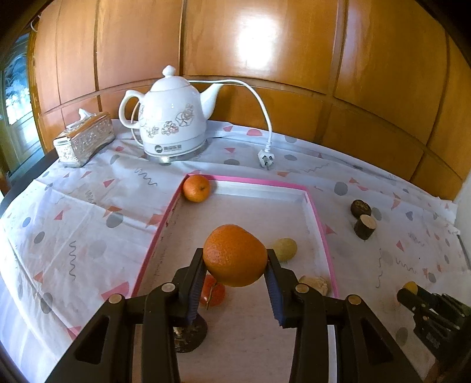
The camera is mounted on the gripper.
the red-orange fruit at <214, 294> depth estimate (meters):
0.149
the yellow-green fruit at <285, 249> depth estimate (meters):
0.189
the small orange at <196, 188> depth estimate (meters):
0.239
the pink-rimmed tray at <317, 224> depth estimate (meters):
0.210
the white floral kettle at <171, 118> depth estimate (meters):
0.293
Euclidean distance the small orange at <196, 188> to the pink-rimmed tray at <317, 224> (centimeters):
16.5
